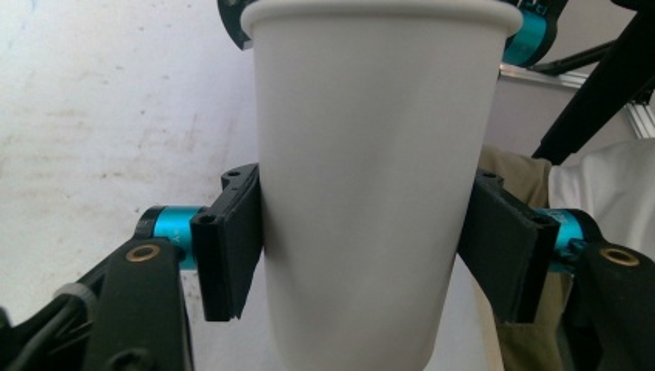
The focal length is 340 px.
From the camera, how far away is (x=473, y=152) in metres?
0.078

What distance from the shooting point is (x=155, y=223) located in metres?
0.081

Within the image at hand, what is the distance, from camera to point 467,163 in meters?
0.077

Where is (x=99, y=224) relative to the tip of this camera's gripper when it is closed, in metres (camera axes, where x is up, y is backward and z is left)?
(-0.013, -0.061, 0.129)

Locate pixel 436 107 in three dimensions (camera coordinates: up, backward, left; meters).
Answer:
(0.016, -0.067, -0.022)

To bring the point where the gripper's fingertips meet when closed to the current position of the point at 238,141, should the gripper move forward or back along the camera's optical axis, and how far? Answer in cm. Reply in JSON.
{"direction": "forward", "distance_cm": 9.5}

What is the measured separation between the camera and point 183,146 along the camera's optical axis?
0.665 feet

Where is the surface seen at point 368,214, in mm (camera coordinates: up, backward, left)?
(-6, -74, -9)

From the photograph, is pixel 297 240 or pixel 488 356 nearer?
pixel 297 240

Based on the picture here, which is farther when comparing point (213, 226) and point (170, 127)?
point (170, 127)

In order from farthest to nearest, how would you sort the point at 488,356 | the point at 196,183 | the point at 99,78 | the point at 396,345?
the point at 99,78
the point at 196,183
the point at 488,356
the point at 396,345

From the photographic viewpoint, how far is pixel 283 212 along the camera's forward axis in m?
0.082

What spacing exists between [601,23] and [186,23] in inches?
72.13

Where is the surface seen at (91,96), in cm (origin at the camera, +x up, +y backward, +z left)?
(5.7, -21.4, 15.2)

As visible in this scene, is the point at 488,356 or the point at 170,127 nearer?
the point at 488,356

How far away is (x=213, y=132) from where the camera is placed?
210 millimetres

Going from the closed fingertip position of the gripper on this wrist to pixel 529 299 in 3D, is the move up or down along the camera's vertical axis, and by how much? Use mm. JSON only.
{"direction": "down", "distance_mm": 18}

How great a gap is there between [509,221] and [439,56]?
4.1 cm

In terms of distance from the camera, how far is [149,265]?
6.5 cm

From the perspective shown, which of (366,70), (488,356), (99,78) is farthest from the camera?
(99,78)

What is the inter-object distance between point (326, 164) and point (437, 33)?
0.108 ft

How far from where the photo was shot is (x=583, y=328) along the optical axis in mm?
67

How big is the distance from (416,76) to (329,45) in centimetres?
1.7

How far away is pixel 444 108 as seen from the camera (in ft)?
0.223

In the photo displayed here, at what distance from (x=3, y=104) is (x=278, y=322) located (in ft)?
0.761

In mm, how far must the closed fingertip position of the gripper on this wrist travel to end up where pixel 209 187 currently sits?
109
